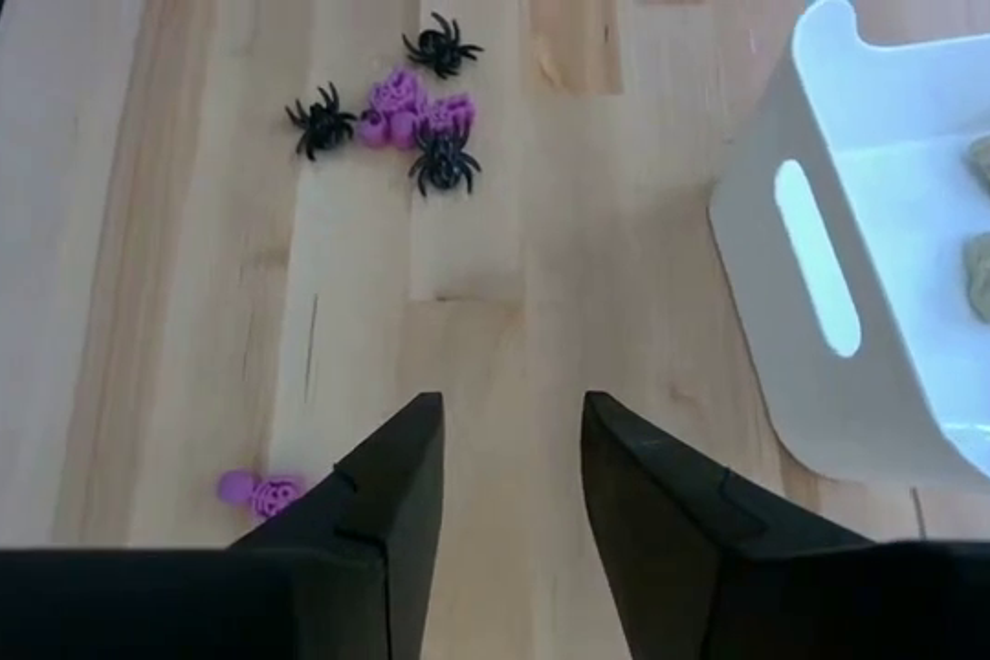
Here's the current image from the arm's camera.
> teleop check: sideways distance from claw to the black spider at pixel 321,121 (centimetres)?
7.0 centimeters to the left.
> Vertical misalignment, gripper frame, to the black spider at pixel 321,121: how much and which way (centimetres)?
4.8 centimeters up.
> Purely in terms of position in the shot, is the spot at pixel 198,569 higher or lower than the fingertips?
Lower.
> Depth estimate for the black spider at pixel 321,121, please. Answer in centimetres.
24.1 centimeters.
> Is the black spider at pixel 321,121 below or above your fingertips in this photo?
Above.
